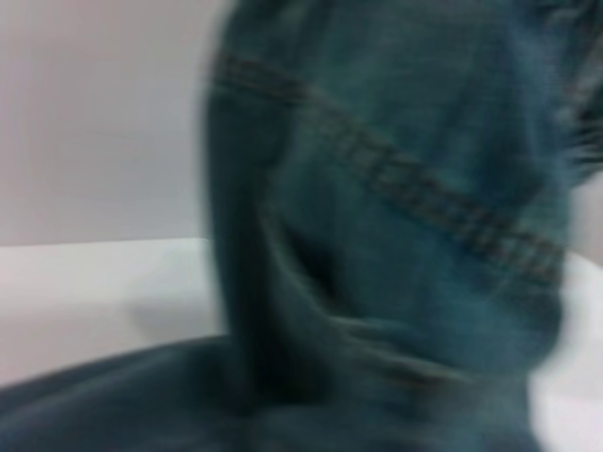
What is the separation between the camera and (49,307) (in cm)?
30.2

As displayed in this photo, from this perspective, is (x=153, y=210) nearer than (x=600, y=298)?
Yes

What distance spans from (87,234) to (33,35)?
130 mm

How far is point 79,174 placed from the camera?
1.155ft

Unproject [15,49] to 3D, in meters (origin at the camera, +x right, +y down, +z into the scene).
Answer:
(-0.142, -0.091, 0.294)

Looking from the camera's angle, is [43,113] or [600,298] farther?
[600,298]

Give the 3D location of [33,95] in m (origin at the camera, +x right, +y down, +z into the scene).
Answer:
(-0.141, -0.072, 0.312)

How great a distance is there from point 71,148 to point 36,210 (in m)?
0.04

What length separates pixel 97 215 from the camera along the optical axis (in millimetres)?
373

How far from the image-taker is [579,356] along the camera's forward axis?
0.44 meters

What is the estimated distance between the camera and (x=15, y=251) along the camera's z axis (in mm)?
334

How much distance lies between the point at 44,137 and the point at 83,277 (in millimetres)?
83

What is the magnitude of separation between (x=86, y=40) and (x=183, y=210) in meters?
0.14

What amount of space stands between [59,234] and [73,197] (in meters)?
0.03

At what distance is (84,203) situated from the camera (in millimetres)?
364

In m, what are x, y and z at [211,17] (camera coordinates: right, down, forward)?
(-0.048, -0.122, 0.333)

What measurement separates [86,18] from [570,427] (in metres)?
0.36

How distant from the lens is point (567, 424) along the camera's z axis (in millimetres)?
357

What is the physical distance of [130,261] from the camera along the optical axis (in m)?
0.36

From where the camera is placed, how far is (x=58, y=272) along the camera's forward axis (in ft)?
1.07

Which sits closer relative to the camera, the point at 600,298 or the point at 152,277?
the point at 152,277
